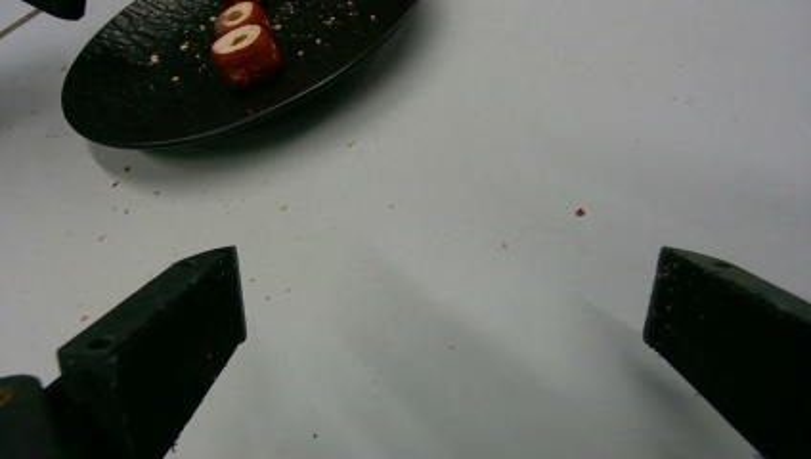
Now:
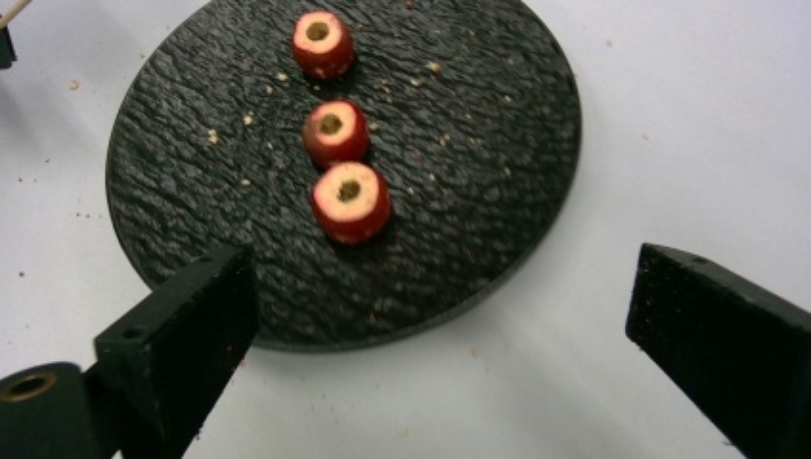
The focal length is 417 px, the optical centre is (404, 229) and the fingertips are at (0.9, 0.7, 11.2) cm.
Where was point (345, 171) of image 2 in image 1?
[238, 30]
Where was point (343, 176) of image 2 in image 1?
[236, 34]
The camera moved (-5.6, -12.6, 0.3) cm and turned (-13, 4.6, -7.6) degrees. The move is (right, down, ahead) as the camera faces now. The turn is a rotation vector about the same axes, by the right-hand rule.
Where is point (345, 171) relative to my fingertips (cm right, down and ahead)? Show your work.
Match in image 1: (238, 30)
Lens distortion: small
Corrected for the turn = (238, 30) rotated by (13, -4.6, 7.6) degrees = (207, -142)
Shift in y = -142 - 171 = -313 px
Pixels from centre = -142 - 229 = -371 px
Depth = (focal length * move down - pixels from centre * move ahead) / shift = (417 * (-12.6) - (-371) * 0.3) / (-313) = (-5254.2 - (-111.3)) / (-313) = -5142.9 / (-313) = 16.4 cm
Right of the camera = (x - centre x) * depth / focal length = (345 - 404) * 16.4 / 417 = -2.3 cm
Down from the camera = (y - centre y) * depth / focal length = (171 - 229) * 16.4 / 417 = -2.3 cm
Offset = (right, down, depth) - fingertips = (-2.3, -2.3, 16.4) - (0.9, 0.7, 11.2) = (-3.2, -3.0, 5.2) cm
Between the fingers? no
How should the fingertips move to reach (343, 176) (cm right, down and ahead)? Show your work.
Match in image 1: (236, 34)
Lens distortion: small
Corrected for the turn = (236, 34) rotated by (13, -4.6, 7.6) degrees = (205, -137)
Shift in y = -137 - 176 = -313 px
Pixels from centre = -137 - 229 = -366 px
Depth = (focal length * move down - pixels from centre * move ahead) / shift = (417 * (-12.6) - (-366) * 0.3) / (-313) = (-5254.2 - (-109.8)) / (-313) = -5144.4 / (-313) = 16.4 cm
Right of the camera = (x - centre x) * depth / focal length = (343 - 404) * 16.4 / 417 = -2.4 cm
Down from the camera = (y - centre y) * depth / focal length = (176 - 229) * 16.4 / 417 = -2.1 cm
Offset = (right, down, depth) - fingertips = (-2.4, -2.1, 16.4) - (0.9, 0.7, 11.2) = (-3.3, -2.8, 5.2) cm
Between the fingers? no
